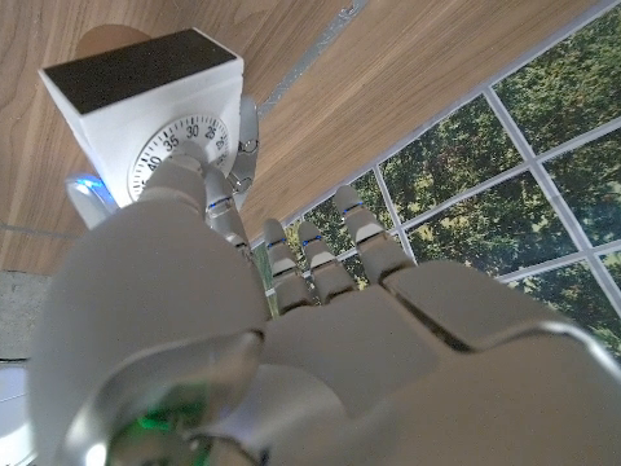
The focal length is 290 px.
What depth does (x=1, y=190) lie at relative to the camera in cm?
41.6

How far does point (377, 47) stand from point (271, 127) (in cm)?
17.7

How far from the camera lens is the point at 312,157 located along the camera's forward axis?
1.840ft

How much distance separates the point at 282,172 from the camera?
22.71 inches

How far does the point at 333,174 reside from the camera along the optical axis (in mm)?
626

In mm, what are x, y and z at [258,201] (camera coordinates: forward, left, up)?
(637, 121, 65)

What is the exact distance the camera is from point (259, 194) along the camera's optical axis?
0.617 metres

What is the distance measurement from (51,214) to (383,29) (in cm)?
63.7

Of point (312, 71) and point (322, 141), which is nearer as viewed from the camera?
point (312, 71)

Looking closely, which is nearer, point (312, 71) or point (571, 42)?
point (312, 71)

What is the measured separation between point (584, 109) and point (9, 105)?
75.5 centimetres

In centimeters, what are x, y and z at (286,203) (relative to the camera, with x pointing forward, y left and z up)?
(67.6, 6.1, 6.2)

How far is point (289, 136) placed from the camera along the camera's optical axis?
0.500m

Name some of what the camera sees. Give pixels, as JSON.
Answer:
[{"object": "timer", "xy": [162, 109]}]

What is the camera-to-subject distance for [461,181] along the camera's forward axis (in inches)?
20.61

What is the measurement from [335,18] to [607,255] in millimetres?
431

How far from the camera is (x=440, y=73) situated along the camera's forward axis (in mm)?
478
